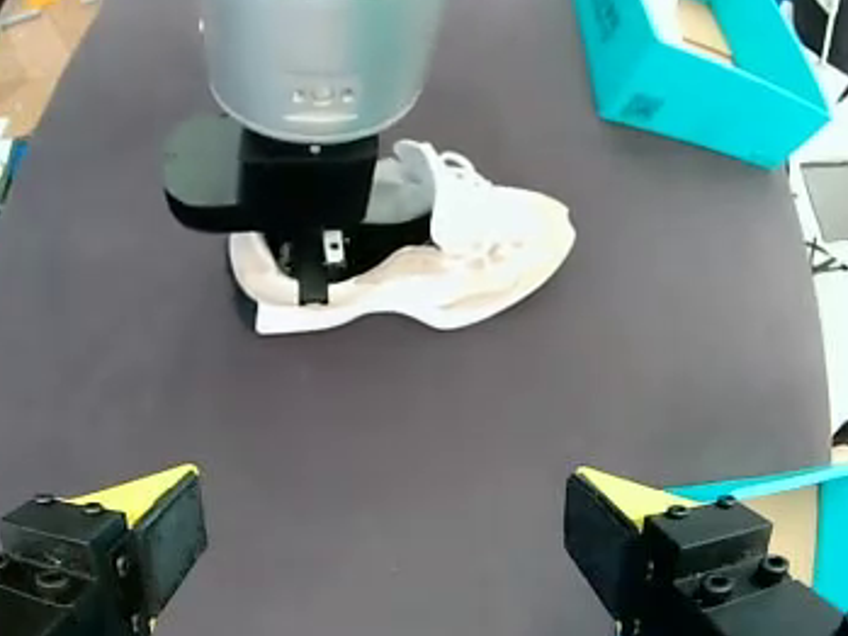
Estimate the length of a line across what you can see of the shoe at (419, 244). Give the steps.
Actual span ≈ 24.0 cm
Edge pixels: (261, 333), (518, 189)
Span in the image = √((518 - 261)² + (333 - 189)²) = 295 px
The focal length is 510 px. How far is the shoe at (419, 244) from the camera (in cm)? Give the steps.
Distance = focal length × actual span / span in the image = 510 × 24.0 / 295 = 41.5 cm
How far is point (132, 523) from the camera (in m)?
0.077
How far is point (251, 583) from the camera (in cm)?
34.9
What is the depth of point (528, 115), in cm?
52.5
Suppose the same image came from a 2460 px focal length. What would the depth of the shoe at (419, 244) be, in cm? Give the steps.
Distance = focal length × actual span / span in the image = 2460 × 24.0 / 295 = 200.1 cm
